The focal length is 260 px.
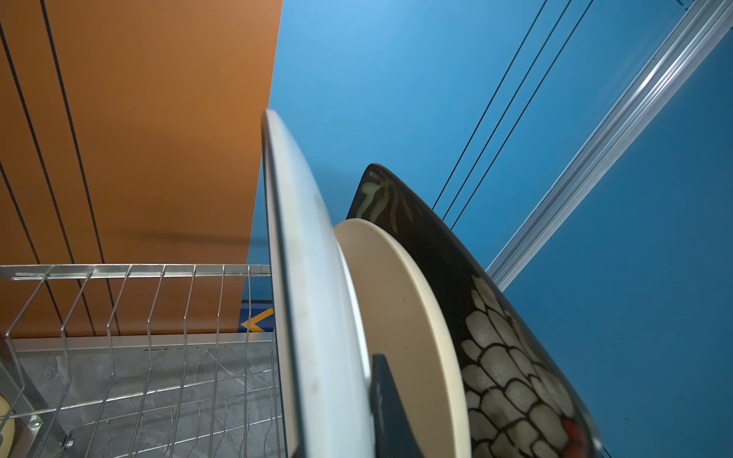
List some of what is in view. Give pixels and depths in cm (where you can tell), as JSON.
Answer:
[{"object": "black square floral plate", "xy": [457, 270], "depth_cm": 14.1}, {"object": "cream round plate", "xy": [396, 296]}, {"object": "white round plate", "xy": [314, 277]}]

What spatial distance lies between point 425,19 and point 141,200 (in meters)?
0.442

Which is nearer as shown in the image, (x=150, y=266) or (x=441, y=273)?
(x=441, y=273)

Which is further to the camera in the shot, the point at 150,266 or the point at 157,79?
the point at 157,79

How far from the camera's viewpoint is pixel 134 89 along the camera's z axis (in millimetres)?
289

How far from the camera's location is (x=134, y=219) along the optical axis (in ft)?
1.216

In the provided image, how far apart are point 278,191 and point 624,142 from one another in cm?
64.6

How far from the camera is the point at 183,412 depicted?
0.413 m

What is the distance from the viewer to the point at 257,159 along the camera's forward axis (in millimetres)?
367

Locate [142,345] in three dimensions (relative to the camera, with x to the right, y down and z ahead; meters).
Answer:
(-0.400, 0.216, 0.476)

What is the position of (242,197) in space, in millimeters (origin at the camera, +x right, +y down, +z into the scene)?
(-176, -35, 393)

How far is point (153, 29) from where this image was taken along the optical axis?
26.6cm

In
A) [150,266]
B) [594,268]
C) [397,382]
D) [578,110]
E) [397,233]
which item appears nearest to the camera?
[397,382]

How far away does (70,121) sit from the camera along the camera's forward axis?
292mm

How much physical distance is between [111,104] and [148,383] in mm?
390

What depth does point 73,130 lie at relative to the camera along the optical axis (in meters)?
0.297

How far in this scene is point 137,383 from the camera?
1.381ft

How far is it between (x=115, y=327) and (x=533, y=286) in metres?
0.861
